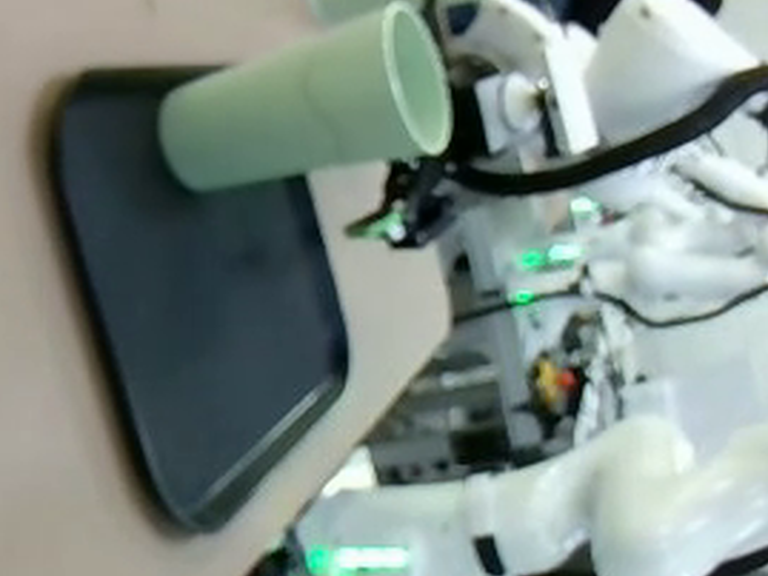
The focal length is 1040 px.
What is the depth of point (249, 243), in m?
0.71
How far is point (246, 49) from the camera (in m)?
0.78
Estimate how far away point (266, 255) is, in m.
0.73
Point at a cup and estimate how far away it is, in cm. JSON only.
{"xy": [358, 95], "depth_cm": 55.2}
